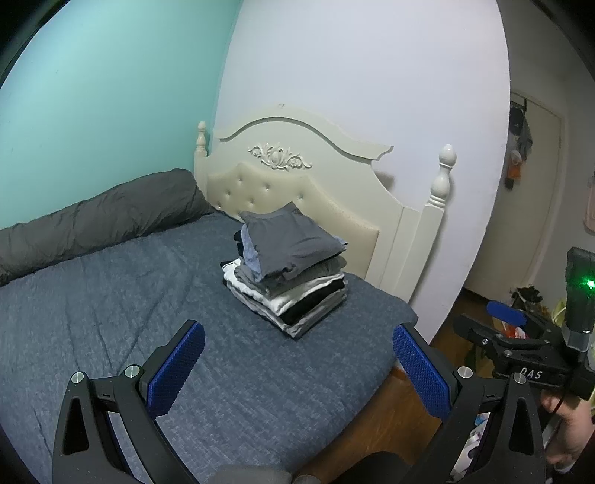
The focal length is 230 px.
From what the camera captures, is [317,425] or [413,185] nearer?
[317,425]

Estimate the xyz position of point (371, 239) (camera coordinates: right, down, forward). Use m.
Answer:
(0.263, -0.053, 0.803)

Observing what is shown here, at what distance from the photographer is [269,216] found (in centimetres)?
64.8

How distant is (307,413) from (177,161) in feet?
4.928

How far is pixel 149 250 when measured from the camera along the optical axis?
2.914 ft

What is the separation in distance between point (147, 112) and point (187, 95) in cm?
29.0

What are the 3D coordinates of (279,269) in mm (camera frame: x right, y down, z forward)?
(-41, 31, 467)

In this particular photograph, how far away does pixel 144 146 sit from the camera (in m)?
1.029

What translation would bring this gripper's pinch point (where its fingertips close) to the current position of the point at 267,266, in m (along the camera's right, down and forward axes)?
(-0.064, -0.009, 0.345)

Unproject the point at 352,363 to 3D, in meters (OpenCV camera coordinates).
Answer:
(0.136, 0.277, 0.524)

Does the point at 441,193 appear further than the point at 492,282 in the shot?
No

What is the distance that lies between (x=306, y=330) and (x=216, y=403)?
32.1 centimetres

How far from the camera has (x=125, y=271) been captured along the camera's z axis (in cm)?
72.8

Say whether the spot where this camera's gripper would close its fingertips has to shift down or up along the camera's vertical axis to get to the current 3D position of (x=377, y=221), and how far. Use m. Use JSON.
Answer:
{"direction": "up", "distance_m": 0.150}

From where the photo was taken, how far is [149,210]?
96.6 cm

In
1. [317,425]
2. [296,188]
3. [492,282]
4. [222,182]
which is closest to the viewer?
[317,425]

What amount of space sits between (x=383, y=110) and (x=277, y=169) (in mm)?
520

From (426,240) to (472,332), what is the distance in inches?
24.21

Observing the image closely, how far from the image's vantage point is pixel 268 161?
990 millimetres

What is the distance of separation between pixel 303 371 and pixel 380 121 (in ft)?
2.838

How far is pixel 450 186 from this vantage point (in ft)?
2.130

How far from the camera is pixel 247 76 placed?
3.374ft

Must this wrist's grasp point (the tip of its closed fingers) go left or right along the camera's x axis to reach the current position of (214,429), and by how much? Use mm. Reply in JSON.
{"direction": "left", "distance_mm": 168}

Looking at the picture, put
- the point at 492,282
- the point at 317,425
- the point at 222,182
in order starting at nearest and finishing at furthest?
the point at 317,425 → the point at 222,182 → the point at 492,282

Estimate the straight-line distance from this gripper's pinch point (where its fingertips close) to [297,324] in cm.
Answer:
47.2

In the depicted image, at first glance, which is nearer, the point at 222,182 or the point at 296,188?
the point at 296,188

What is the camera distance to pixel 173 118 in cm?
108.6
